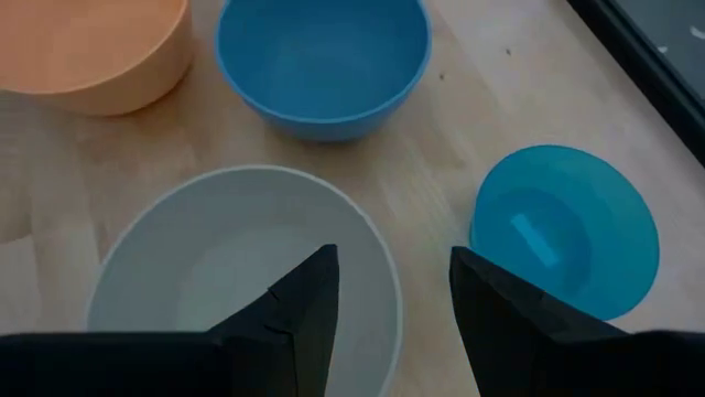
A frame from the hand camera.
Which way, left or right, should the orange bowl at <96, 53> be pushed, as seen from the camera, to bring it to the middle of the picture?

right

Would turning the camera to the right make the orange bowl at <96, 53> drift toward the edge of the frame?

yes

